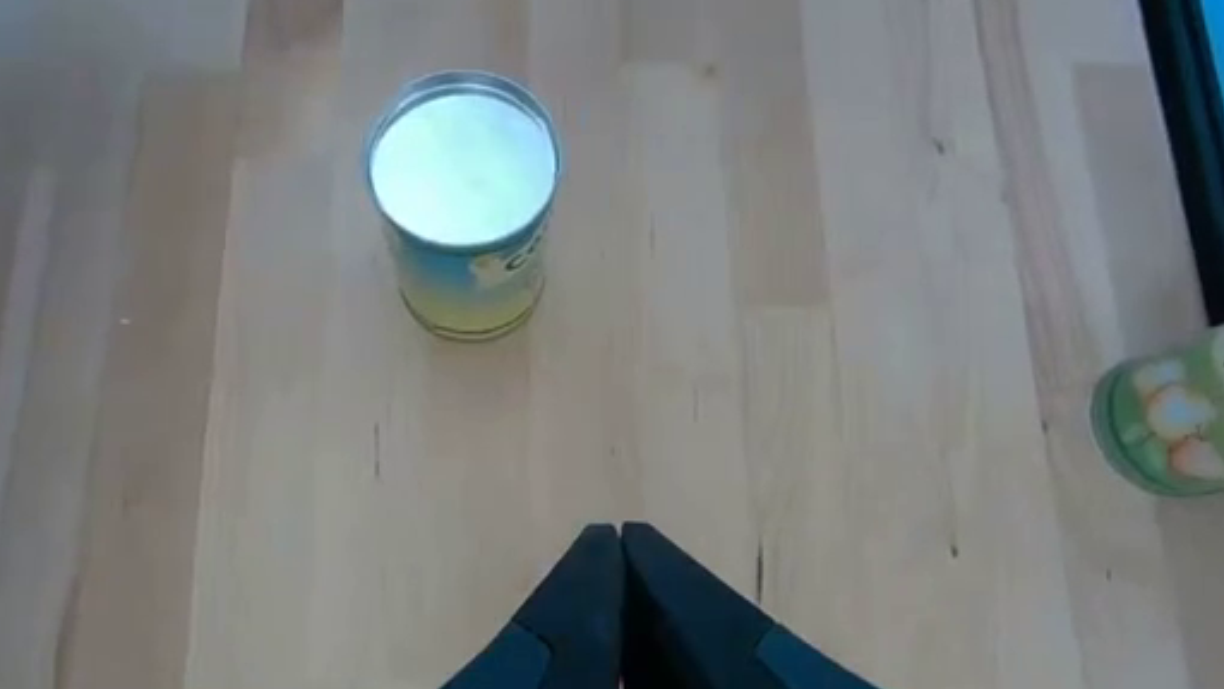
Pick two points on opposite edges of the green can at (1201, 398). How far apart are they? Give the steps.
Actual size ≈ 6.3 cm
Opposite edges: (1193, 343), (1216, 490)
Size in pixels = √((1216 - 1193)² + (490 - 343)²) = 149 px
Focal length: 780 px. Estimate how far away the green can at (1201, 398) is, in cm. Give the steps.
Depth = focal length · actual size / size in pixels = 780 · 6.3 / 149 = 33.0 cm
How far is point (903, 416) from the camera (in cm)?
35.4
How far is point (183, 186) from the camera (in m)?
0.364
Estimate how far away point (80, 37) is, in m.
0.379
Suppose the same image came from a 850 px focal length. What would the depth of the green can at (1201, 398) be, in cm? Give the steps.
Depth = focal length · actual size / size in pixels = 850 · 6.3 / 149 = 35.9 cm
